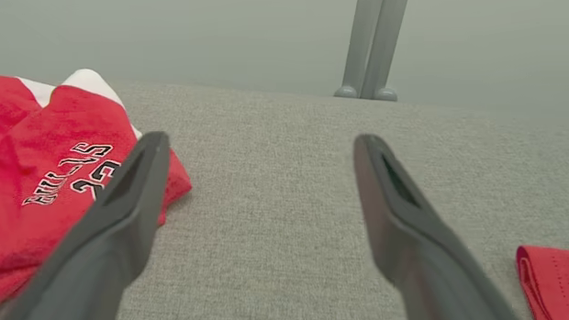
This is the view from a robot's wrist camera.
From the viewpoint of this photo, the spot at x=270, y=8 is 69 centimetres away.
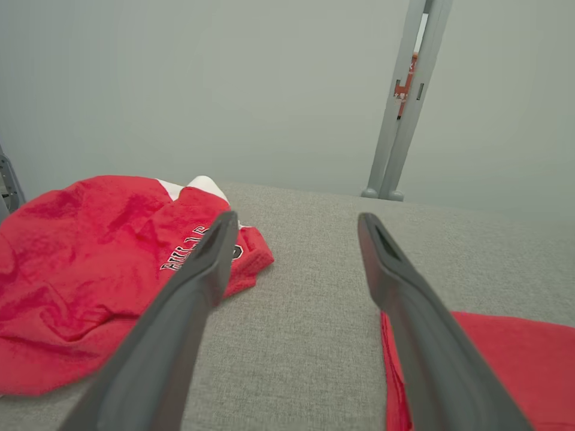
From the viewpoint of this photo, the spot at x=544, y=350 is 22 centimetres away.
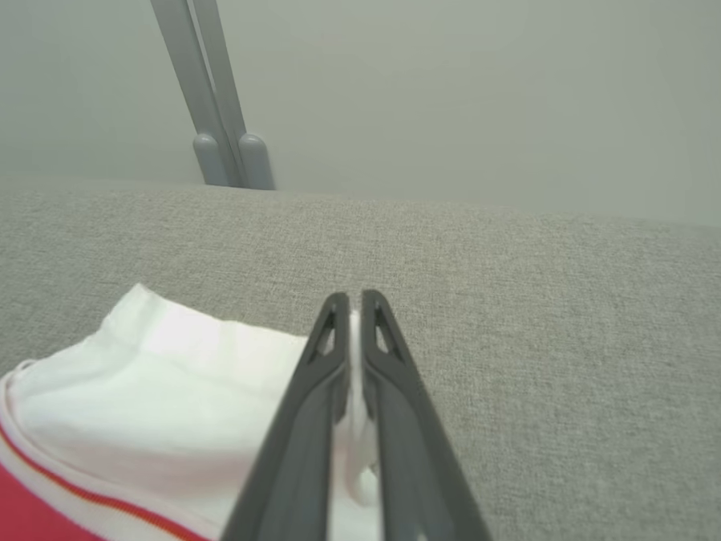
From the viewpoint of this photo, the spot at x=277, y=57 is 48 centimetres away.
